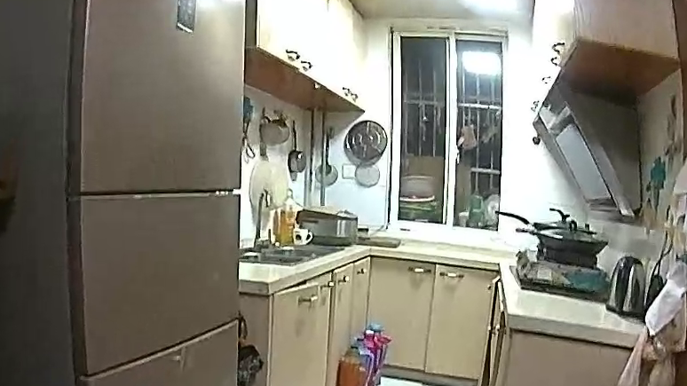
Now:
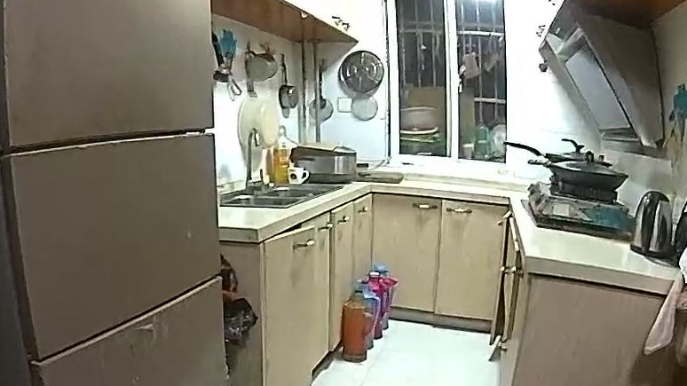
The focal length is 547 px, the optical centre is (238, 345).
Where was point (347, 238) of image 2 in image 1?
[346, 297]
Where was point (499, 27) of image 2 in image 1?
[497, 100]
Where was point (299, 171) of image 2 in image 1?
[304, 233]
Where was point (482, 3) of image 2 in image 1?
[482, 76]
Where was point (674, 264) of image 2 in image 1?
[642, 320]
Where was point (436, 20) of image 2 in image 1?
[438, 93]
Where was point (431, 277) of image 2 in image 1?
[423, 337]
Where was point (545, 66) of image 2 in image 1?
[538, 140]
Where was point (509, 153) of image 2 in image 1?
[501, 222]
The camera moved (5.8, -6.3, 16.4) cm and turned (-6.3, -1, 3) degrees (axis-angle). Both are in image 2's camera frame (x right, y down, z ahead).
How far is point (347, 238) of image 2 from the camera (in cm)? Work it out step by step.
In image 1: (346, 297)
Lens distortion: small
With the camera's turn undone = (346, 297) rotated by (6.3, 1, -3) degrees = (354, 229)
Parallax in y = 229 - 238 = -9 px, too small to triangulate
Depth ≈ 251.1 cm
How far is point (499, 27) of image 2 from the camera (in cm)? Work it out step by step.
In image 1: (497, 100)
Lens distortion: too large to triangulate
Depth ≈ 262.3 cm
